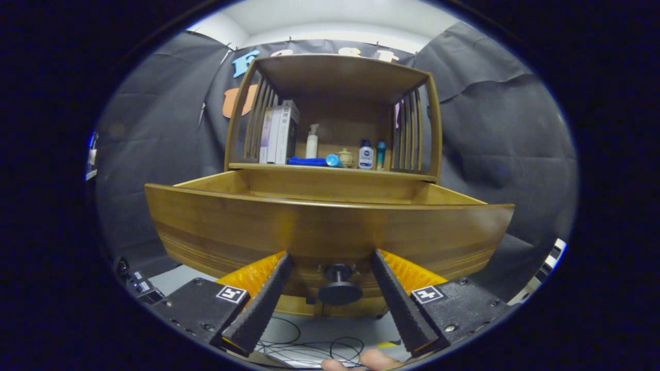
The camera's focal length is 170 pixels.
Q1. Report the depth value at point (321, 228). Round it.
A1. 14 centimetres.

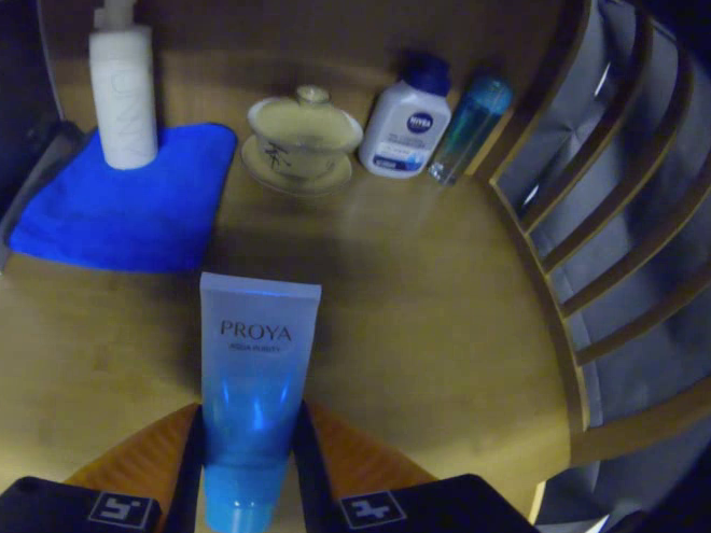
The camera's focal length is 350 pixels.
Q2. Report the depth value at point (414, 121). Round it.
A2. 24 centimetres.

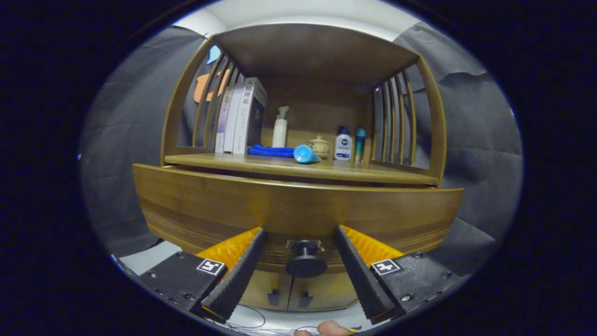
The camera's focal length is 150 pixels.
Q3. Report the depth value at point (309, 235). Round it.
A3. 15 centimetres.

